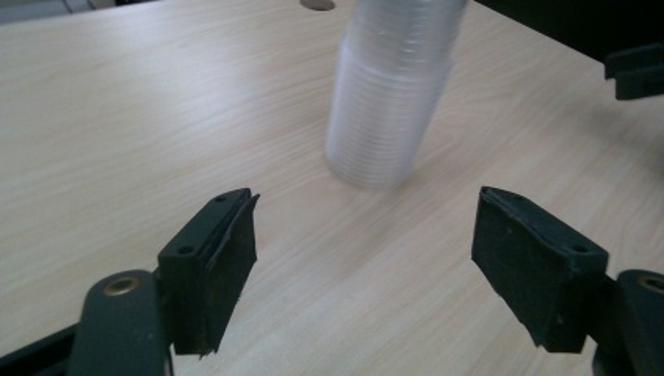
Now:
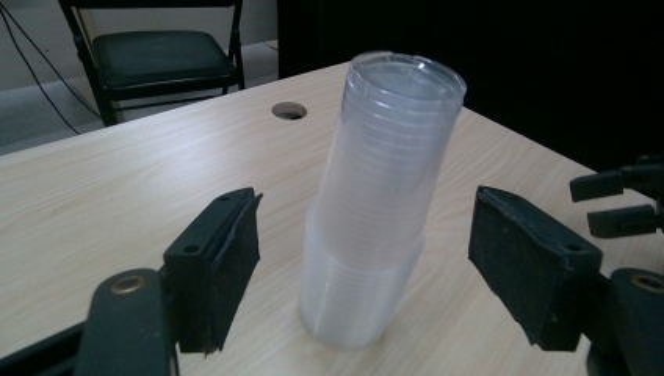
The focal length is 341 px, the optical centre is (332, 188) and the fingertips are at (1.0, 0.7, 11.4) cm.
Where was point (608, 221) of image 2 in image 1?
[636, 79]
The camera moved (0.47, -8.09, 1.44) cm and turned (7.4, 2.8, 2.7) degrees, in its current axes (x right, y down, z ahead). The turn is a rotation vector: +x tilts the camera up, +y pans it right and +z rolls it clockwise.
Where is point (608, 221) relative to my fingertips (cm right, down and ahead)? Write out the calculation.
Match in image 1: (636, 79)
Lens distortion: small
With the camera's turn undone = (636, 79) rotated by (-7.4, -2.8, -2.7) degrees = (594, 117)
Shift in y = 117 - 221 = -104 px
Pixels from centre = 117 - 188 = -71 px
Depth = (focal length × move down - pixels from centre × move ahead) / shift = (341 × (-8.09) - (-71) × 1.44) / (-104) = (-2758.69 - (-102.24)) / (-104) = -2656.45 / (-104) = 25.5 cm
Right of the camera ≈ 20.9 cm
Down from the camera ≈ 2.5 cm
From the fingertips = (right, down, depth) - fingertips = (20.9, 2.5, 25.5) - (1.0, 0.7, 11.4) = (19.9, 1.8, 14.1) cm
Between the fingers? no
